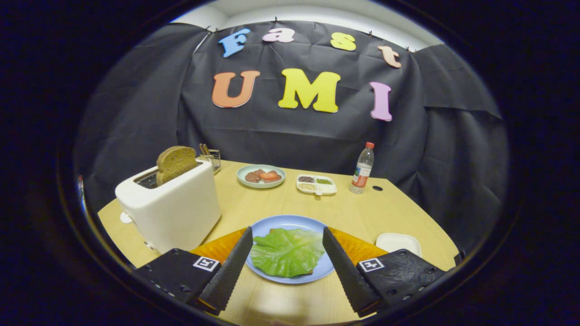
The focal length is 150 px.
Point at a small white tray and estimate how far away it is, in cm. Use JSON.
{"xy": [323, 189], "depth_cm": 53.3}
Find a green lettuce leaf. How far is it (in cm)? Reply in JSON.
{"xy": [287, 251], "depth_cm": 21.6}
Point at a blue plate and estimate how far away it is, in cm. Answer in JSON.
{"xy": [291, 222], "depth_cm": 32.9}
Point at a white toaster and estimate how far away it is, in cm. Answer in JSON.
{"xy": [180, 212], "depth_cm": 16.7}
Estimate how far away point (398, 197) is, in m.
0.521
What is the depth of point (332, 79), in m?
0.719
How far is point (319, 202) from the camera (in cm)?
46.6
